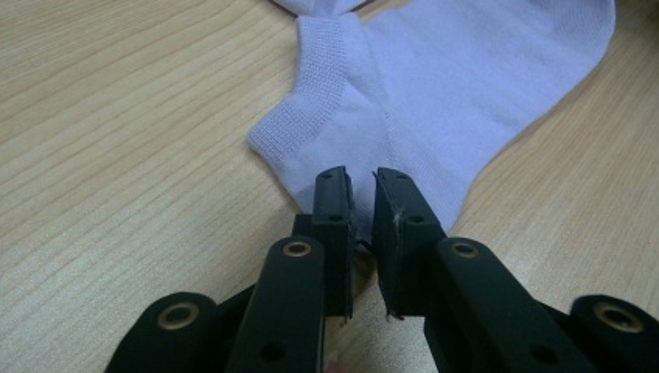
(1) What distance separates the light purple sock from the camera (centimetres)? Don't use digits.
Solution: Fourteen centimetres
